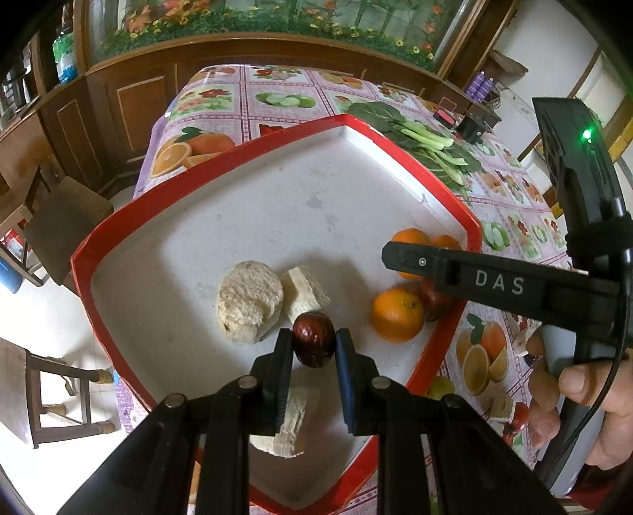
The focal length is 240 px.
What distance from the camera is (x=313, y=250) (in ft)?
0.562

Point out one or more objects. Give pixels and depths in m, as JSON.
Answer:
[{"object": "bun", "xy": [249, 301], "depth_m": 0.112}, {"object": "date", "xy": [313, 340], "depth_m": 0.112}, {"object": "tray", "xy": [119, 234], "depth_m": 0.118}, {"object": "wafer", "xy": [307, 293], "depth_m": 0.127}]

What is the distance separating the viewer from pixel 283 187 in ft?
0.627

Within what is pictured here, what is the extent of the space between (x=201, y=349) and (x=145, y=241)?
0.083m

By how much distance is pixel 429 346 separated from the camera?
14.8 cm

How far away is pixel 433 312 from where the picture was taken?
156mm

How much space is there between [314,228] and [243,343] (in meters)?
0.098

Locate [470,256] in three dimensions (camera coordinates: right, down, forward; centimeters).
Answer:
(5.6, -0.6, 7.4)

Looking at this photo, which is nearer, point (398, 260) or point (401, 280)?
point (398, 260)

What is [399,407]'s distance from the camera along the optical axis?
0.064m

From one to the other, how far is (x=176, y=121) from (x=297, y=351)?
0.277 m

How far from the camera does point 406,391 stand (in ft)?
0.235

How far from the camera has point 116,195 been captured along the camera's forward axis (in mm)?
941

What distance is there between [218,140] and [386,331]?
0.225 metres

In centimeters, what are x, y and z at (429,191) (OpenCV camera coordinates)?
(12.6, -8.9, 23.3)

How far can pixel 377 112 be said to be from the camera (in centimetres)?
29.6

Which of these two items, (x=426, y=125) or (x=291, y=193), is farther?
(x=426, y=125)

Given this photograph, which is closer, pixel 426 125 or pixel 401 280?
pixel 401 280
